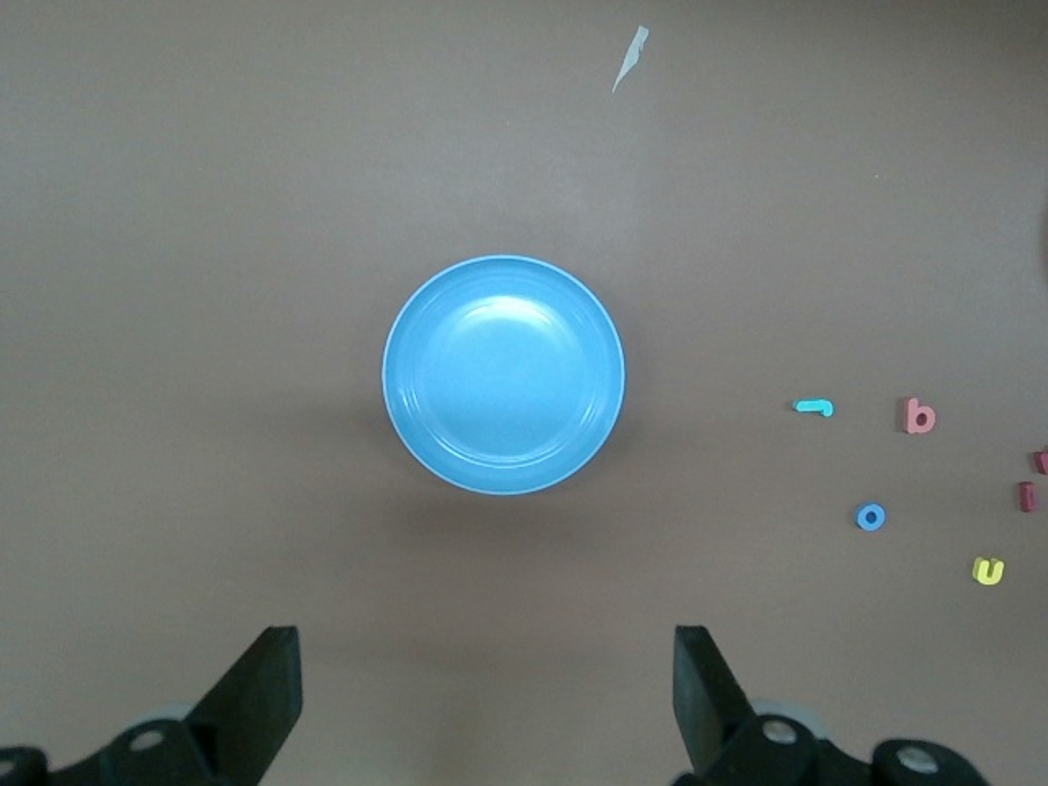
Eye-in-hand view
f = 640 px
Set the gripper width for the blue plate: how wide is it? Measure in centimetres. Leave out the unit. 19.7
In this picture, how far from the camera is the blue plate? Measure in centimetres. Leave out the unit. 53.5
